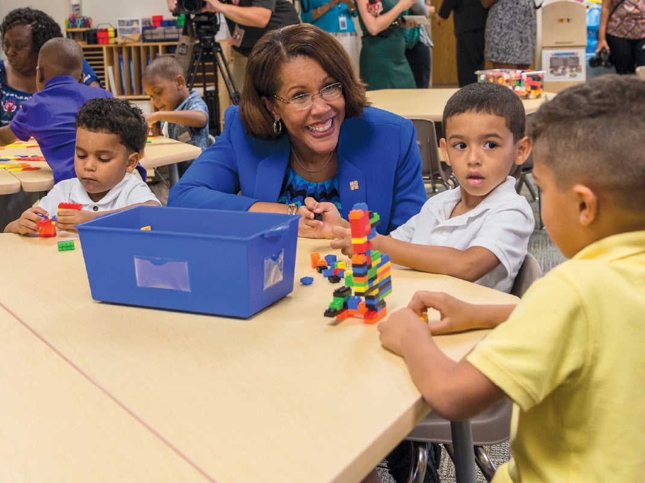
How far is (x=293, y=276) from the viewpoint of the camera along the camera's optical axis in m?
1.26

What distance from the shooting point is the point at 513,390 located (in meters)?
0.81

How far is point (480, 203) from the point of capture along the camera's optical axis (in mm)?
1514

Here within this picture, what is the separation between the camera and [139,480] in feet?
2.39

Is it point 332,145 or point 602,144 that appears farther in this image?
point 332,145

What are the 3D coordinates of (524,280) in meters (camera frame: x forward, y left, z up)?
(1.39, -0.38, -0.07)

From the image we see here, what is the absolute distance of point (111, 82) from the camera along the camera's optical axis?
283 inches

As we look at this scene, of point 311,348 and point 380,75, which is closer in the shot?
point 311,348

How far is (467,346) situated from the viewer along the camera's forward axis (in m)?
1.04

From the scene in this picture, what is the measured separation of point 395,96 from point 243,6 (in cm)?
100

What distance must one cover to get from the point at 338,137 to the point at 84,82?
212 cm

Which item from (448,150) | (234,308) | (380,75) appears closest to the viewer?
(234,308)

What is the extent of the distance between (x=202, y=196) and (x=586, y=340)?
1231 millimetres

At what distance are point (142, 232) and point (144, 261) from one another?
0.20ft

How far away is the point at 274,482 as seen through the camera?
72cm

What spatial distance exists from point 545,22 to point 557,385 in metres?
6.11

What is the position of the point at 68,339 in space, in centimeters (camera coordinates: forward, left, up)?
(110, 38, -15)

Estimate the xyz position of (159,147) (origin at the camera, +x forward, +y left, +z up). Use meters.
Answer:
(3.04, 0.67, 0.39)

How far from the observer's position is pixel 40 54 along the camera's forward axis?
2.83m

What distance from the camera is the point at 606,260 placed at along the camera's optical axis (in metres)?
0.85

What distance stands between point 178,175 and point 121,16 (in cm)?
454

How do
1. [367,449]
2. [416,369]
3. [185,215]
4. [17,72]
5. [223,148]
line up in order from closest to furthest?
1. [367,449]
2. [416,369]
3. [185,215]
4. [223,148]
5. [17,72]

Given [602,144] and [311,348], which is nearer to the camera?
[602,144]
